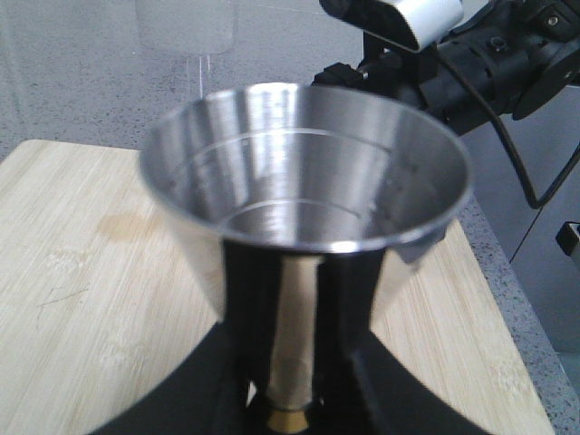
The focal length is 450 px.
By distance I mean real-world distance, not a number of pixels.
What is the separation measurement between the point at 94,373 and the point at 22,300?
5.1 cm

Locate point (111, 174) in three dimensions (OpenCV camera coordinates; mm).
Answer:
(-107, -15, 269)

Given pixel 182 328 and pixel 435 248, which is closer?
pixel 182 328

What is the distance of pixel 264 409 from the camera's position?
0.312 ft

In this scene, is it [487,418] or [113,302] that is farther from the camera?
[113,302]

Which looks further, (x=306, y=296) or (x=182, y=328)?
(x=182, y=328)

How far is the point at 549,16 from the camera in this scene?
0.260 meters

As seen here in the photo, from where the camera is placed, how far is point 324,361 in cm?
7.9

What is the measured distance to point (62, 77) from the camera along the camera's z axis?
0.403m

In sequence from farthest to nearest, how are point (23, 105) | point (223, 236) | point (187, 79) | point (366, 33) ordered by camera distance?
1. point (187, 79)
2. point (23, 105)
3. point (366, 33)
4. point (223, 236)

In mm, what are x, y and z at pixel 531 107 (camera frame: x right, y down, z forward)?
(154, -59, 288)

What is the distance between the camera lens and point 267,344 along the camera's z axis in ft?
0.247

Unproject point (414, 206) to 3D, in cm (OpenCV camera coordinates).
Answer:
(2.8, 0.2, 10.0)

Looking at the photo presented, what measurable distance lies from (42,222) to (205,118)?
17.1cm

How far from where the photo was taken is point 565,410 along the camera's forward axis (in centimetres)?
20.5

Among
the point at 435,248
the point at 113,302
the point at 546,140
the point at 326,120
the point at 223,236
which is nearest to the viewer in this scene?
the point at 223,236

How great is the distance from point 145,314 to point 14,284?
5.9 centimetres

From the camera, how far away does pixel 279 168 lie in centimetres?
11.5

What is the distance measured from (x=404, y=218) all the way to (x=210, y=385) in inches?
2.22

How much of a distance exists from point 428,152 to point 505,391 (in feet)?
0.456

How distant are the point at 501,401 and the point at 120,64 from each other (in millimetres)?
421

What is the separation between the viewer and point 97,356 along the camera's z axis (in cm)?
17.5

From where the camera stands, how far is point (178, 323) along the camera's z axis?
0.192 m
